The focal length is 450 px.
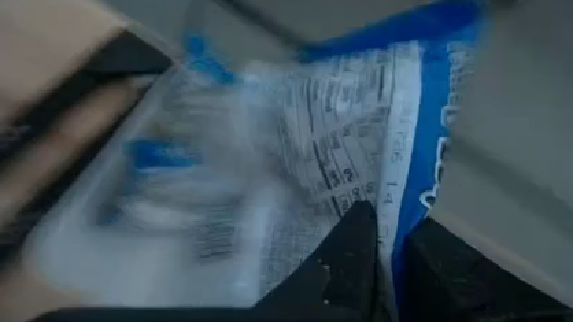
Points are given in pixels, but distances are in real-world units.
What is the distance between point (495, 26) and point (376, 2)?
68.8 cm

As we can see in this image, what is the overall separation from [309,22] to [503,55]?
1.015 meters

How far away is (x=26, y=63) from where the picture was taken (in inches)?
15.44

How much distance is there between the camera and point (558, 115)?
1959 mm

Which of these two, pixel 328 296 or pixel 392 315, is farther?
pixel 392 315

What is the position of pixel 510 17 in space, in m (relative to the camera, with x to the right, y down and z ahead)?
(1.192, -0.768, 2.198)

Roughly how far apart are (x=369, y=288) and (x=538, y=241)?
183.3 cm

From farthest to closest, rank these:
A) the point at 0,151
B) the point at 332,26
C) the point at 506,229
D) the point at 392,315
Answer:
the point at 332,26, the point at 506,229, the point at 0,151, the point at 392,315

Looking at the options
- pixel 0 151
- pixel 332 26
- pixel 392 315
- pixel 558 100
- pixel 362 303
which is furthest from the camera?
pixel 558 100

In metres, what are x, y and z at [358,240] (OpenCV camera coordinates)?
(0.013, 0.014, 0.080)

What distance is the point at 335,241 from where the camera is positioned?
0.081 metres

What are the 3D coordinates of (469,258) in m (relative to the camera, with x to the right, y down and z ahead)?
(0.030, 0.016, 0.071)

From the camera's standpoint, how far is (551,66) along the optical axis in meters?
2.113

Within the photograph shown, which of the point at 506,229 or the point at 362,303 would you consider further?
the point at 506,229

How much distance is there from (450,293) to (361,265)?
0.015 m

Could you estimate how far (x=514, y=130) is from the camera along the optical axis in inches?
71.95

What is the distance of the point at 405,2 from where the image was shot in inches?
78.84

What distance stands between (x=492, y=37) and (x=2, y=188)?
2215 mm

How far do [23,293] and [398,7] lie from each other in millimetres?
1954

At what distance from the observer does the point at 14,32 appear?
1.323 ft

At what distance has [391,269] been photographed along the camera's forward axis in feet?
0.296

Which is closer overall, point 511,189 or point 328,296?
point 328,296

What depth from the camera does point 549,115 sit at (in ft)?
6.366
